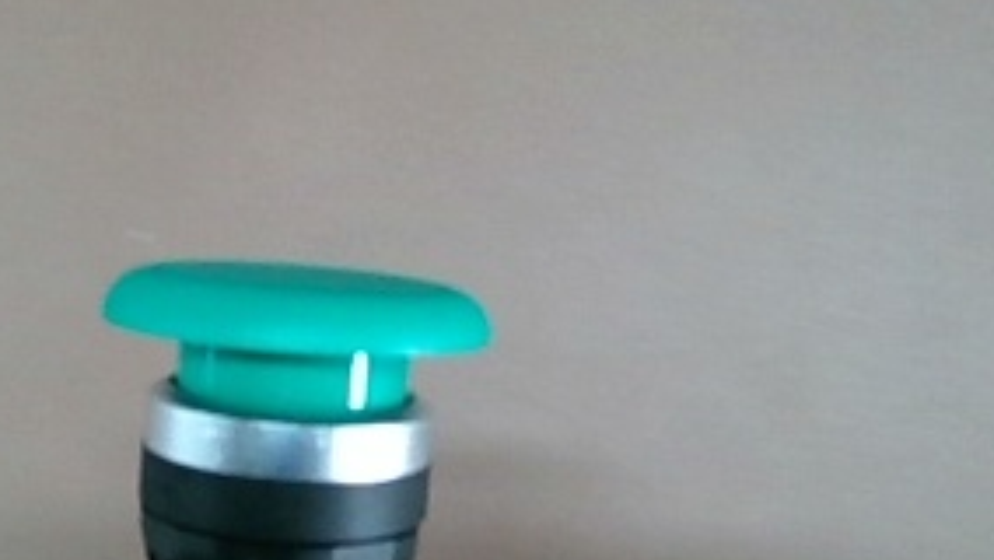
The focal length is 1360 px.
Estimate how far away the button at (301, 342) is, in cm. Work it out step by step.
Actual size ≈ 3.4 cm
Opposite edges: (132, 332), (475, 353)
Size in the image = √((475 - 132)² + (353 - 332)²) = 344 px
Depth = focal length × actual size / size in the image = 1360 × 3.4 / 344 = 13.4 cm
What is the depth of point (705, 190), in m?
0.323
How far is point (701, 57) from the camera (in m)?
0.325
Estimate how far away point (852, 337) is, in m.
0.314
